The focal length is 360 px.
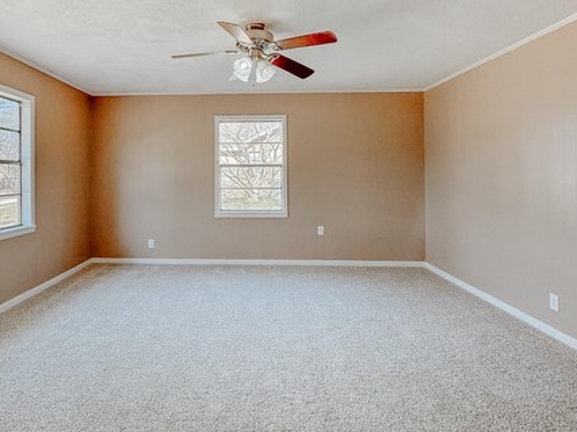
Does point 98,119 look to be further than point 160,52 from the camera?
Yes

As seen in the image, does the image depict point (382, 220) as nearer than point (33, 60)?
No

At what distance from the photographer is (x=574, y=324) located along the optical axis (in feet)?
10.5

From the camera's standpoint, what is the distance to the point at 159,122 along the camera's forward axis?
16.4 ft

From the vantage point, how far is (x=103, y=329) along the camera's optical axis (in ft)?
9.79

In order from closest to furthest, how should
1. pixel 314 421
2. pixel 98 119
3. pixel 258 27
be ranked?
pixel 314 421 → pixel 258 27 → pixel 98 119

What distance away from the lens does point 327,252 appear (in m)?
5.44

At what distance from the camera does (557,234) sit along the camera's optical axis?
130 inches

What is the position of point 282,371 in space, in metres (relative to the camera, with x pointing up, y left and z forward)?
(-1.04, 0.07, 2.54)

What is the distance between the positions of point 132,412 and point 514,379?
2.38m

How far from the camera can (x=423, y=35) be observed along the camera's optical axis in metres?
3.23

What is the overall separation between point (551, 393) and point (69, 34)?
4.30m

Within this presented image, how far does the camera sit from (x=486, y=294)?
4210 mm

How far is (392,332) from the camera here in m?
3.28

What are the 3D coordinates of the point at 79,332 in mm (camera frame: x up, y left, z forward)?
(-984, 1784, 2899)

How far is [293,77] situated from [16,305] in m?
3.98

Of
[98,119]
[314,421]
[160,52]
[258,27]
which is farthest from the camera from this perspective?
[98,119]

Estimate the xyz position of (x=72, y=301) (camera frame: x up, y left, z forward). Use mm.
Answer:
(-895, 2283, 3562)

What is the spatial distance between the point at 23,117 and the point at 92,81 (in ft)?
3.48

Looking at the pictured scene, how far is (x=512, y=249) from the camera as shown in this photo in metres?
3.83

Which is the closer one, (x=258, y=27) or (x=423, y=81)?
(x=258, y=27)

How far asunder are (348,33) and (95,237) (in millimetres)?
4380

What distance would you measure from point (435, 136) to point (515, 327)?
8.48 ft
